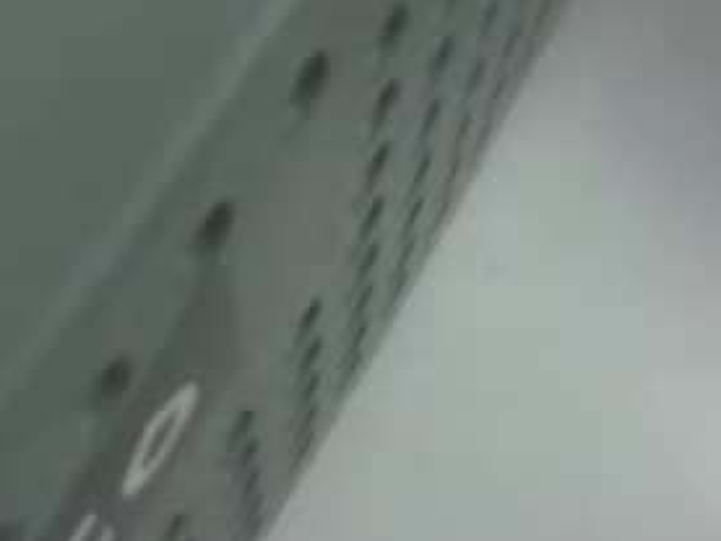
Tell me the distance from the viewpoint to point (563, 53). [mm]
Roughly 219 mm from the viewpoint.
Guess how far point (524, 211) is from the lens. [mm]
Point (524, 211) sits about 212 mm away.
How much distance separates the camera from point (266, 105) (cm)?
Maybe 8.0 cm.
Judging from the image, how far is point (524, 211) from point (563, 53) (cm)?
2.3 cm
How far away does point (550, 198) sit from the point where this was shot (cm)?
The camera is 21.2 cm from point (550, 198).
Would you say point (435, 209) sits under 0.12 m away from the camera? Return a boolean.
false
